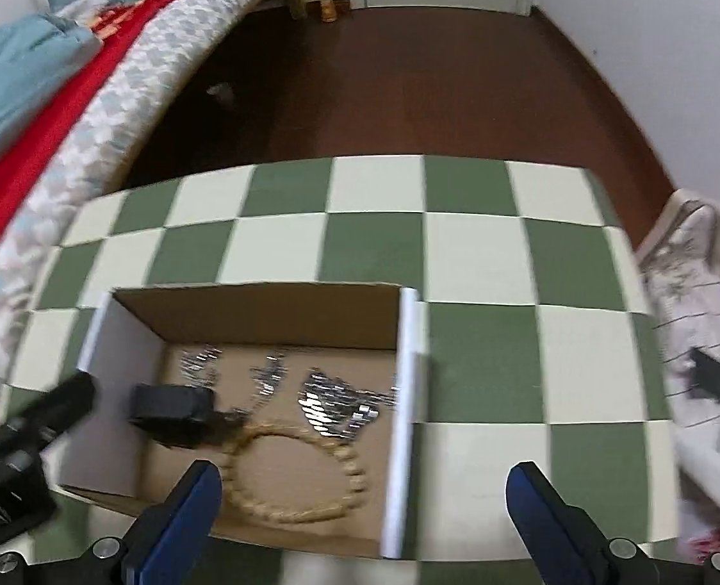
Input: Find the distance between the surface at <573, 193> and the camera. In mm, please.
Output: About 297 mm.
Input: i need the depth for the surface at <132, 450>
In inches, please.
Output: About 8.2 in.
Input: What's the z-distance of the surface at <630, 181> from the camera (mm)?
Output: About 910 mm.
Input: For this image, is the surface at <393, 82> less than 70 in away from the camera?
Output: Yes.
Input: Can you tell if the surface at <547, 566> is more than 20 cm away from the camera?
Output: No.
